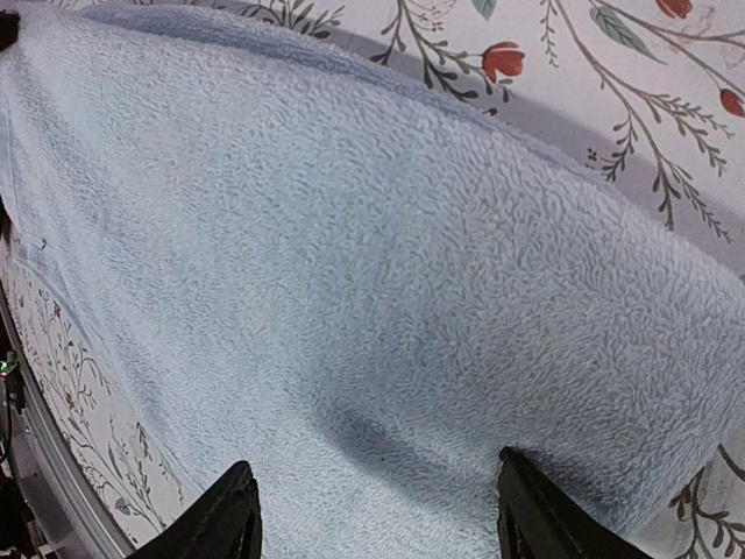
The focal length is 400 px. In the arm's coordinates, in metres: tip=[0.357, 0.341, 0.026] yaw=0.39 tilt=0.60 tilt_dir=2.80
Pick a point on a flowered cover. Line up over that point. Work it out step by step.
Flowered cover: at (630, 84)
Spot straight below the gripper: (393, 465)
Offset right in the image: about 0.062 m
Offset up in the image: about 0.099 m
Image right, in the arm's axes = (cos(yaw), sin(yaw)) = (cos(0.39), sin(0.39)) = (0.925, 0.380)
Image up, in the arm's axes = (-sin(yaw), cos(yaw)) = (-0.380, 0.925)
Move = offset right * image right + offset up * image up = 0.062 * (0.925, 0.380) + 0.099 * (-0.380, 0.925) = (0.020, 0.115) m
New position = tip + move = (0.357, 0.341) + (0.020, 0.115) = (0.377, 0.456) m
Length of the move = sqrt(0.020^2 + 0.115^2) = 0.117 m
Already lined up (within 0.02 m)? 0.117 >= 0.02, so no
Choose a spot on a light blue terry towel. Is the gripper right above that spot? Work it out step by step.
Light blue terry towel: at (342, 284)
Spot straight below the gripper: (393, 465)
Offset right in the image: about -0.013 m
Offset up in the image: about 0.050 m
Image right, in the arm's axes = (cos(yaw), sin(yaw)) = (cos(0.39), sin(0.39)) = (0.925, 0.380)
Image up, in the arm's axes = (-sin(yaw), cos(yaw)) = (-0.380, 0.925)
Move = offset right * image right + offset up * image up = -0.013 * (0.925, 0.380) + 0.050 * (-0.380, 0.925) = (-0.031, 0.041) m
New position = tip + move = (0.357, 0.341) + (-0.031, 0.041) = (0.326, 0.382) m
Length of the move = sqrt((-0.031)^2 + 0.041^2) = 0.051 m
Lined up (within 0.02 m)? 0.051 >= 0.02, so no
